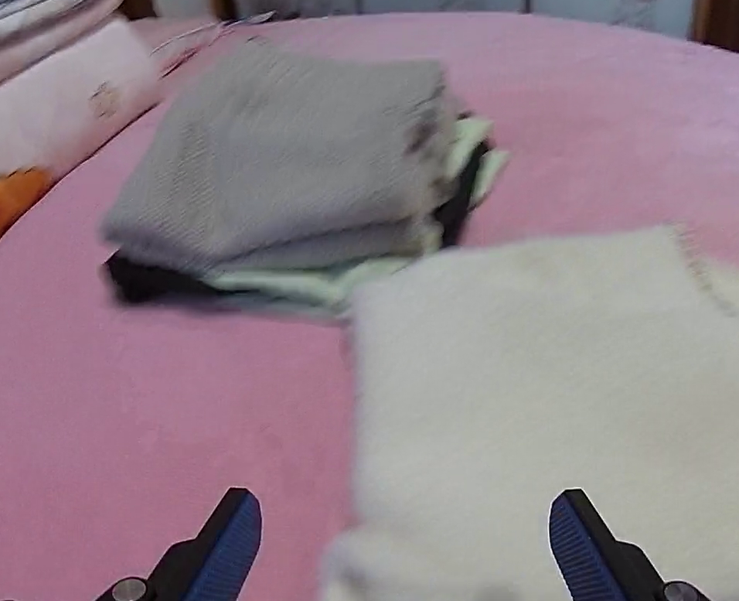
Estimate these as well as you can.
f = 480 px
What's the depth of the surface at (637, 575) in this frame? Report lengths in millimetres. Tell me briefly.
From the lens, the surface at (637, 575) is about 66 millimetres away.
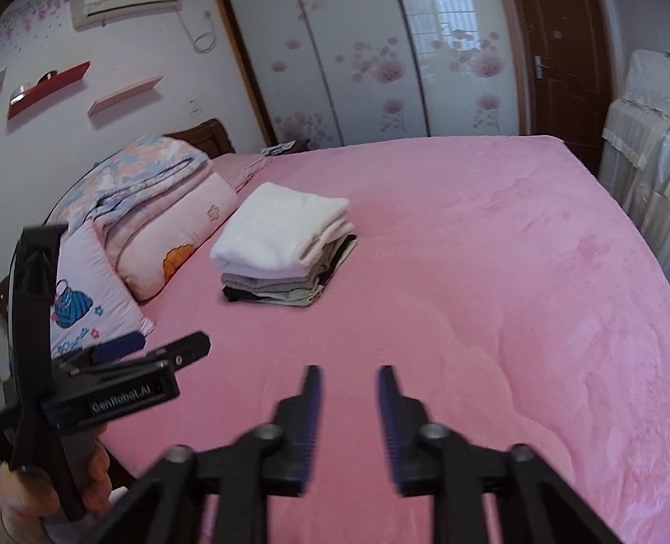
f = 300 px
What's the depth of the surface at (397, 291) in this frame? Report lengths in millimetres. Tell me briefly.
From the lens, the surface at (397, 291) is about 604 millimetres away.
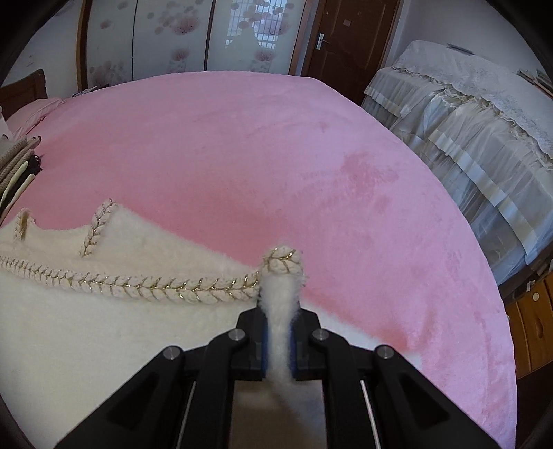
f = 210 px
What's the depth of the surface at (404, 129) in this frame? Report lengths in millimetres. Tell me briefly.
From the lens, the surface at (404, 129) is about 859 millimetres away.
